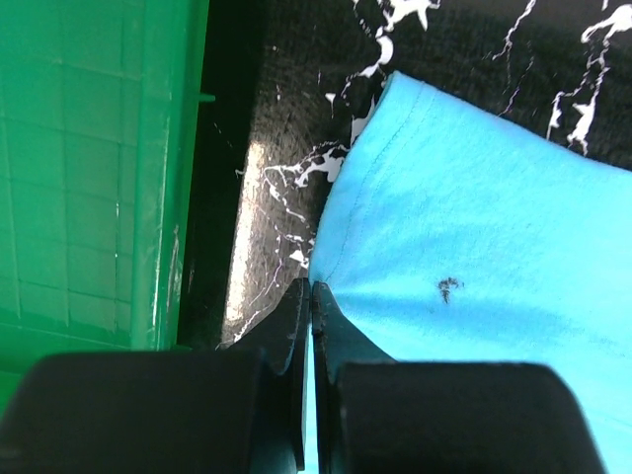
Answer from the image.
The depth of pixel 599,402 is 19.6cm.
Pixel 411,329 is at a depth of 17.7cm.
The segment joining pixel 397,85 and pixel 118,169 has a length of 12.9cm.
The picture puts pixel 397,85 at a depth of 15.6cm.
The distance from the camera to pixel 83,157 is 17.4cm.
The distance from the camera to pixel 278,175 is 17.7cm.
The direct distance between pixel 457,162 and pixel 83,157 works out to 16.6cm.
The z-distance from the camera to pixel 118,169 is 17.6cm.
